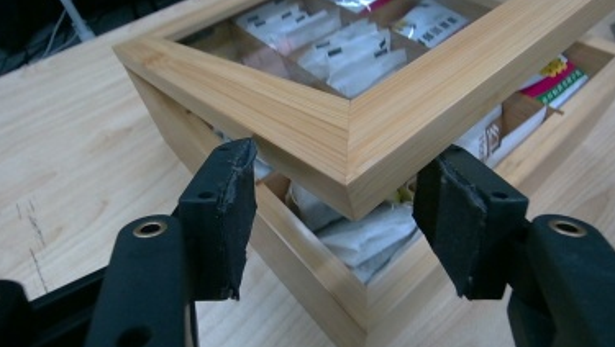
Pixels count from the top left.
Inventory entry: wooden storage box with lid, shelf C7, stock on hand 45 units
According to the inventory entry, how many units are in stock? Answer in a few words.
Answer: 45 units
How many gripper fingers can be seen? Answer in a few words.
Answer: Two fingers
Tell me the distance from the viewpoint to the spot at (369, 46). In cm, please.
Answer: 23.0
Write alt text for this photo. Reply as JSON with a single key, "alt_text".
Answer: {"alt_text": "Two black gripper fingers on either side of the corner of a wooden box's clear-topped lid, with small packets inside the box."}
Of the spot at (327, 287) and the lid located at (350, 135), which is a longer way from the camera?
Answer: spot at (327, 287)
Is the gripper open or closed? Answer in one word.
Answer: Open
